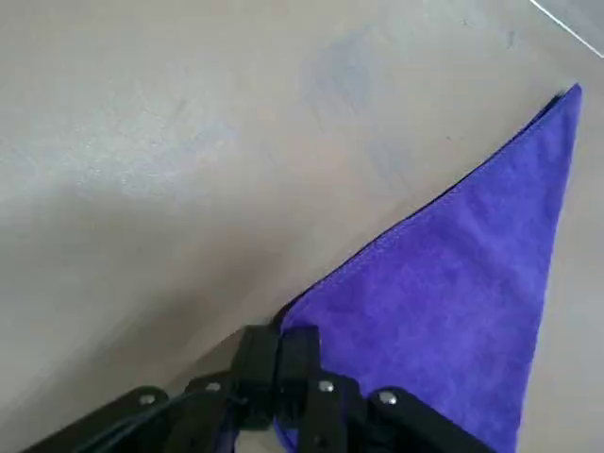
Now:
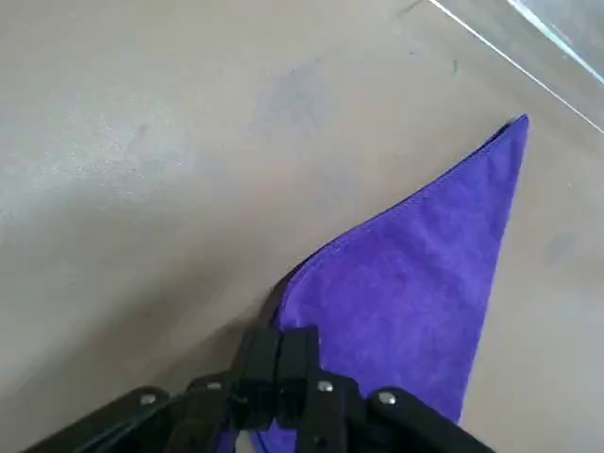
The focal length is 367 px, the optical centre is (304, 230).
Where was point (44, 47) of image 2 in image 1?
[80, 15]
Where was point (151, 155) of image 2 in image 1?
[193, 134]
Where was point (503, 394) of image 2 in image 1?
[563, 398]
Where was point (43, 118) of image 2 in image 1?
[79, 93]
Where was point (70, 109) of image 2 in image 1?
[107, 83]
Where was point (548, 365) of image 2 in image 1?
out of view
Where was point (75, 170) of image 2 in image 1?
[113, 150]
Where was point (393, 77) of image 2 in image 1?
[446, 51]
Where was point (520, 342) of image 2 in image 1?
[581, 341]
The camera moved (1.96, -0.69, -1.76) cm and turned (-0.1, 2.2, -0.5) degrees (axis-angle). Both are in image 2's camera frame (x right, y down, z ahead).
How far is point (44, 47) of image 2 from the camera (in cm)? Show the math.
In image 1: (80, 15)
Lens distortion: small
Without the rotation = (80, 15) rotated by (0.1, -2.2, 0.5) degrees = (62, 7)
Disparity in y = 7 - 47 = -40 px
Pixels from centre = 7 - 230 = -223 px
Depth = (focal length * move down - pixels from centre * move ahead) / disparity = (367 * (-0.69) - (-223) * (-1.76)) / (-40) = (-253.23 - 392.48) / (-40) = -645.71 / (-40) = 16.1 cm
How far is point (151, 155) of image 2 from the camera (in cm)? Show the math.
In image 1: (193, 134)
Lens distortion: small
Without the rotation = (193, 134) rotated by (0.1, -2.2, 0.5) degrees = (178, 131)
Disparity in x = 178 - 151 = 27 px
Pixels from centre = 178 - 304 = -126 px
Depth = (focal length * move right - pixels from centre * move ahead) / disparity = (367 * 1.96 - (-126) * (-1.76)) / 27 = (719.32 - 221.76) / 27 = 497.56 / 27 = 18.4 cm
